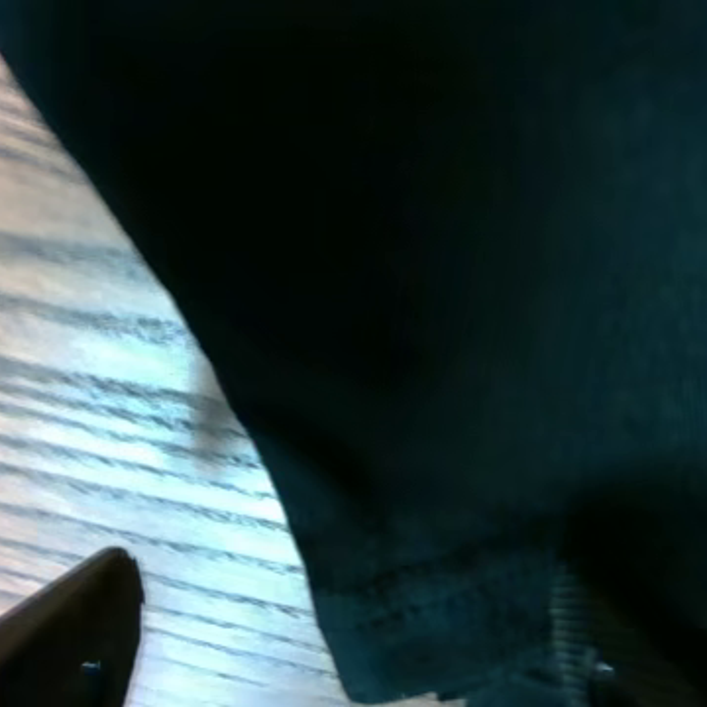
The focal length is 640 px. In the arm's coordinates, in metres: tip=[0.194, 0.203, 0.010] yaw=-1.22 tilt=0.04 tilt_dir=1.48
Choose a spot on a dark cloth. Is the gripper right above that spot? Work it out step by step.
Dark cloth: at (558, 238)
Where the gripper would land: (349, 511)
Offset right in the picture ≈ 0.029 m
Offset up in the picture ≈ 0.049 m
Picture right, in the arm's axes = (cos(yaw), sin(yaw)) = (cos(-1.22), sin(-1.22)) = (0.344, -0.939)
Picture up, in the arm's axes = (-sin(yaw), cos(yaw)) = (0.939, 0.344)
Move = offset right × picture right + offset up × picture up = 0.029 × (0.344, -0.939) + 0.049 × (0.939, 0.344) = (0.056, -0.010) m
New position = tip + move = (0.194, 0.203) + (0.056, -0.010) = (0.250, 0.193) m
Length of the move = √(0.056² + (-0.010)²) = 0.057 m
Lined up (within 0.02 m)? 0.057 ≥ 0.02, so no
